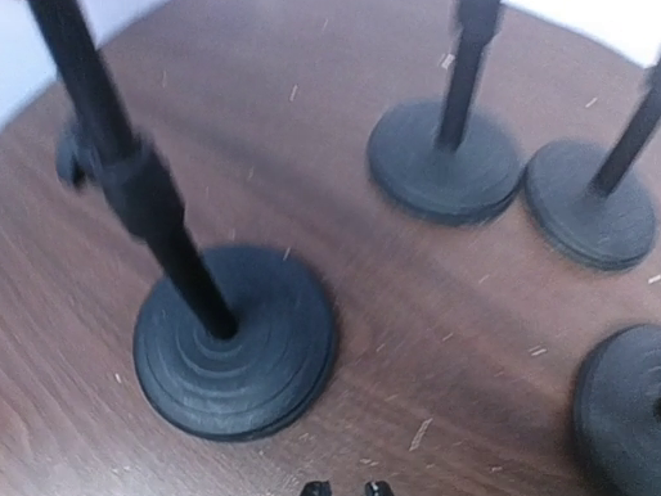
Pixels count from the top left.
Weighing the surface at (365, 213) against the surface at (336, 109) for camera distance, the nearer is the surface at (365, 213).
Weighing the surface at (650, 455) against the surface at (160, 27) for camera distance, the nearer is the surface at (650, 455).
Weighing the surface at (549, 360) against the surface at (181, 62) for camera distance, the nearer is the surface at (549, 360).
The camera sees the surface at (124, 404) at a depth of 22.0 cm.
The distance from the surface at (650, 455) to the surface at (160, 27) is 57.3 cm.
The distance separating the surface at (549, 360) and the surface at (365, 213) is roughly 14.5 cm.
